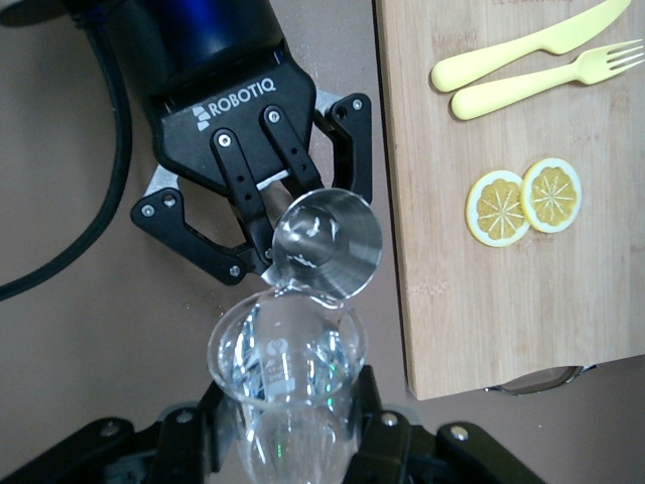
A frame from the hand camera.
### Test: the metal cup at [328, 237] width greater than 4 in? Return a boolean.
false

